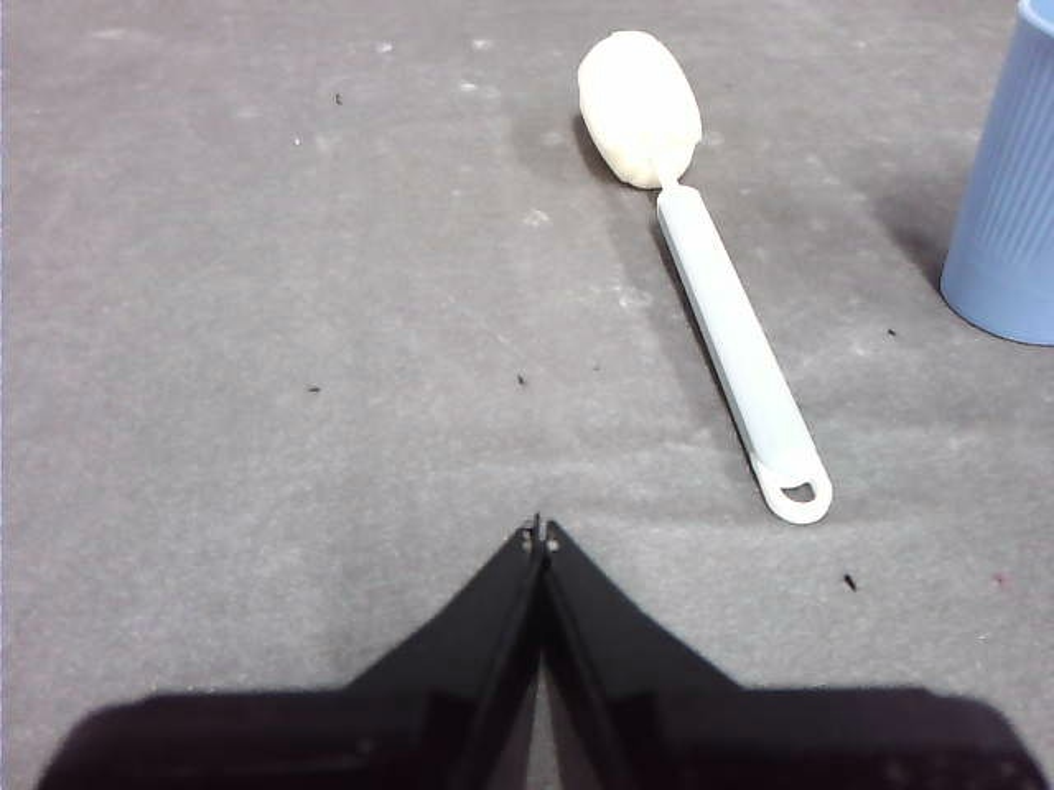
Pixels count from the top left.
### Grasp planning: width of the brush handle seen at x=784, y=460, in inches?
about 0.8 inches

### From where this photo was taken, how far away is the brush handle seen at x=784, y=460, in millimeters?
about 230 millimeters

